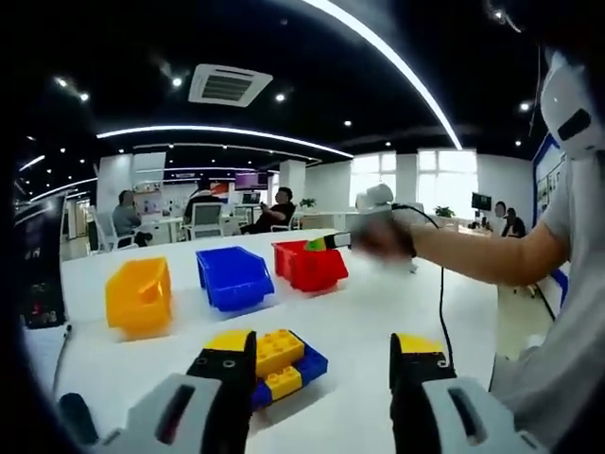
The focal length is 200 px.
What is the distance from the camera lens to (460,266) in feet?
0.876

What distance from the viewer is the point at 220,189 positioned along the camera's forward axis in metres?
5.390

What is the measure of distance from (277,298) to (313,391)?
22.7 centimetres

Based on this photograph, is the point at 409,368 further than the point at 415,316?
No

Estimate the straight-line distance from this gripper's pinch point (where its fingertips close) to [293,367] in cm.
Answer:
7.1

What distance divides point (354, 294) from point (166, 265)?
1.296ft

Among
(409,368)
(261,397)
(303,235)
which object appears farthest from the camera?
(303,235)

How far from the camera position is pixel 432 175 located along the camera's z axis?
405.6 centimetres

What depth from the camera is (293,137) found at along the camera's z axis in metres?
4.153

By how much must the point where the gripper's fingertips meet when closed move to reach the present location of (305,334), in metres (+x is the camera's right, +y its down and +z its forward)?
(-0.013, 0.078, 0.140)

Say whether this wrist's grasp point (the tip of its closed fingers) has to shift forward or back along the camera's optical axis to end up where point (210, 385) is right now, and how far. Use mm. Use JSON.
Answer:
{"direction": "back", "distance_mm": 74}

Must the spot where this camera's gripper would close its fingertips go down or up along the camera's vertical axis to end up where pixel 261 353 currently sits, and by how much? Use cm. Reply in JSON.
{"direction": "down", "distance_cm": 4.2}

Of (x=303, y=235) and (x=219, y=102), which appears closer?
(x=303, y=235)

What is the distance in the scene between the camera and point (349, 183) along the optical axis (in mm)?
5645

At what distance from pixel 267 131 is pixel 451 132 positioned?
3.813 m

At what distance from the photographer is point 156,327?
8.45 inches

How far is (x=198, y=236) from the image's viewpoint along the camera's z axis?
231.1cm

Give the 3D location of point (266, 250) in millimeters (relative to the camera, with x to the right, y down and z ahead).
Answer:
(-197, 24, 761)

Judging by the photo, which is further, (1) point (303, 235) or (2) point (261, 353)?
(1) point (303, 235)

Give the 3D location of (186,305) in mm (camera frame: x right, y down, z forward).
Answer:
(-246, 115, 306)

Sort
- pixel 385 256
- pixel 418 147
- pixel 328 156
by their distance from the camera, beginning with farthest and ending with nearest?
pixel 328 156 → pixel 418 147 → pixel 385 256

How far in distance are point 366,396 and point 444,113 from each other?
3.664m

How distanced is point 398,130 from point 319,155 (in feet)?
8.596

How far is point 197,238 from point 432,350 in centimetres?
277.6

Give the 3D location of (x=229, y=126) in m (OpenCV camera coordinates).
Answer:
(-1.759, -2.363, 3.214)

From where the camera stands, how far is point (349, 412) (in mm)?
134

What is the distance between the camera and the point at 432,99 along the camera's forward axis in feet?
6.137
